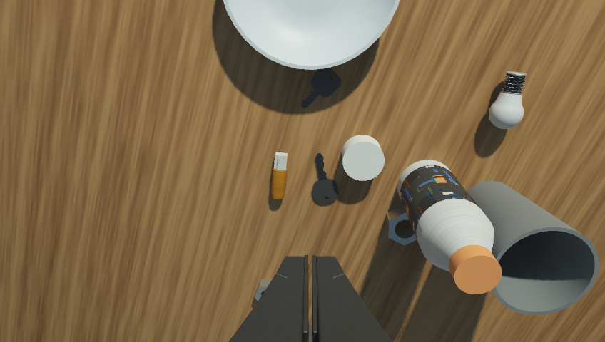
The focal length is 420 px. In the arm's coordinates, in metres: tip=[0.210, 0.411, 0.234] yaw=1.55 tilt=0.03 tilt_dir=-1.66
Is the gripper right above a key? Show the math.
Key: at (322, 85)
Spot straight below the gripper: (319, 82)
Offset right in the picture ≈ 0.003 m
Offset up in the picture ≈ -0.004 m
Picture right, in the arm's axes = (cos(yaw), sin(yaw)) = (cos(1.55), sin(1.55)) = (0.021, 1.000)
Picture up, in the arm's axes = (-sin(yaw), cos(yaw)) = (-1.000, 0.021)
Move = offset right × picture right + offset up × picture up = 0.003 × (0.021, 1.000) + (-0.004) × (-1.000, 0.021) = (0.004, 0.003) m
Target = tip + move = (0.210, 0.411) + (0.004, 0.003) = (0.214, 0.414) m
Length of the move = √(0.004² + 0.003²) = 0.005 m
Lined up (within 0.02 m)? 0.005 < 0.02, so yes
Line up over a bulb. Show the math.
Bulb: at (509, 102)
Spot straight below the gripper: (319, 82)
Offset right in the picture ≈ 0.160 m
Offset up in the picture ≈ -0.015 m
Picture right, in the arm's axes = (cos(yaw), sin(yaw)) = (cos(1.55), sin(1.55)) = (0.021, 1.000)
Picture up, in the arm's axes = (-sin(yaw), cos(yaw)) = (-1.000, 0.021)
Move = offset right × picture right + offset up × picture up = 0.160 × (0.021, 1.000) + (-0.015) × (-1.000, 0.021) = (0.018, 0.160) m
Target = tip + move = (0.210, 0.411) + (0.018, 0.160) = (0.228, 0.571) m
Length of the move = √(0.018² + 0.160²) = 0.161 m
Lined up to begin with (within 0.02 m)? 0.161 ≥ 0.02, so no
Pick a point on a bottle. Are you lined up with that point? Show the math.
Bottle: at (449, 226)
Spot straight below the gripper: (319, 82)
Offset right in the picture ≈ 0.094 m
Offset up in the picture ≈ -0.083 m
Picture right, in the arm's axes = (cos(yaw), sin(yaw)) = (cos(1.55), sin(1.55)) = (0.021, 1.000)
Picture up, in the arm's axes = (-sin(yaw), cos(yaw)) = (-1.000, 0.021)
Move = offset right × picture right + offset up × picture up = 0.094 × (0.021, 1.000) + (-0.083) × (-1.000, 0.021) = (0.085, 0.092) m
Target = tip + move = (0.210, 0.411) + (0.085, 0.092) = (0.295, 0.503) m
Length of the move = √(0.085² + 0.092²) = 0.125 m
Lined up (within 0.02 m)? 0.125 ≥ 0.02, so no
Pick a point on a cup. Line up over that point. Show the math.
Cup: at (536, 258)
Spot straight below the gripper: (319, 82)
Offset right in the picture ≈ 0.189 m
Offset up in the picture ≈ -0.142 m
Picture right, in the arm's axes = (cos(yaw), sin(yaw)) = (cos(1.55), sin(1.55)) = (0.021, 1.000)
Picture up, in the arm's axes = (-sin(yaw), cos(yaw)) = (-1.000, 0.021)
Move = offset right × picture right + offset up × picture up = 0.189 × (0.021, 1.000) + (-0.142) × (-1.000, 0.021) = (0.146, 0.186) m
Target = tip + move = (0.210, 0.411) + (0.146, 0.186) = (0.356, 0.597) m
Length of the move = √(0.146² + 0.186²) = 0.236 m
Lined up to begin with (within 0.02 m)? 0.236 ≥ 0.02, so no
